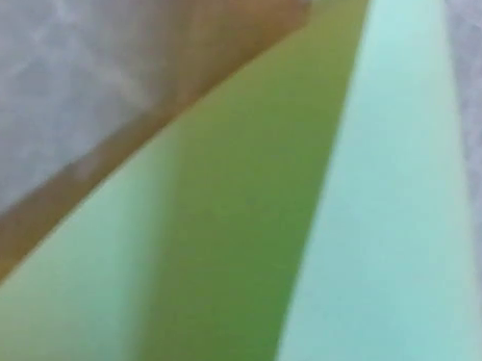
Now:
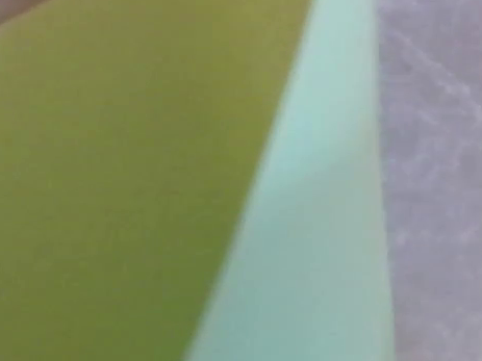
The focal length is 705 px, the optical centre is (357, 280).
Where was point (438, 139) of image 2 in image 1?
out of view
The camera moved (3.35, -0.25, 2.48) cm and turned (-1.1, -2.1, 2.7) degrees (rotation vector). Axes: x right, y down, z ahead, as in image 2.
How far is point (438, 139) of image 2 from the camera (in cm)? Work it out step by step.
In image 1: out of view, so can't triangulate
Estimated depth ≈ 9.6 cm
